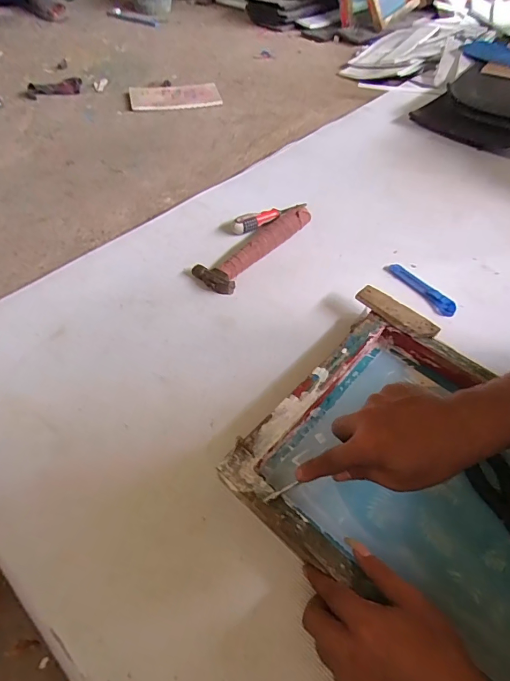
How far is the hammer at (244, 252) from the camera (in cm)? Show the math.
Edges: (205, 285), (307, 209)
Real size across the view ≈ 23.0 cm
Apparent size = √((307 - 205)² + (285 - 209)²) = 127 px
Focal length ≈ 390 px
Depth = focal length · real size / apparent size = 390 · 23.0 / 127 = 70.6 cm
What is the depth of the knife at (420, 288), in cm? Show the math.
Edges: (384, 266), (454, 313)
Real size across the view ≈ 14.5 cm
Apparent size = √((454 - 384)² + (313 - 266)²) = 84 px
Depth = focal length · real size / apparent size = 390 · 14.5 / 84 = 67.3 cm
